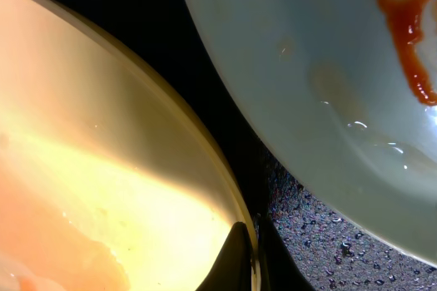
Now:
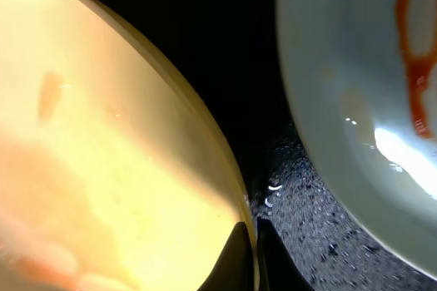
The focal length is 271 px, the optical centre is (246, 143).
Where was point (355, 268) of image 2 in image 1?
[378, 266]
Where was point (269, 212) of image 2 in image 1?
hidden
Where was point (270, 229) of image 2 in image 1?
on the gripper
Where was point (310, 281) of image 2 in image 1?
[329, 287]
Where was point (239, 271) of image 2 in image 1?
on the gripper
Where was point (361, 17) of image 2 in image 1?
out of view
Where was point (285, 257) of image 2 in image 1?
on the gripper
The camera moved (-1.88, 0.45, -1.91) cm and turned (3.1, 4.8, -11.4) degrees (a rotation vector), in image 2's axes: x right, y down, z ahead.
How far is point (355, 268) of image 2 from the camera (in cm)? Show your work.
Match in image 1: (378, 266)
Lens distortion: small
Corrected for the turn = (378, 266) rotated by (-3.1, -4.8, 11.4) degrees = (327, 301)
Shift in y = 301 - 268 = 33 px
Pixels from centre = 301 - 143 = 158 px
Depth = (focal length * move down - pixels from centre * move ahead) / shift = (271 * 0.45 - 158 * (-1.91)) / 33 = (121.95 - (-301.78)) / 33 = 423.73 / 33 = 12.8 cm
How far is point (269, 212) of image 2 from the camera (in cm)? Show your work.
Match in image 1: hidden, so can't triangulate
Depth ~ 11.7 cm
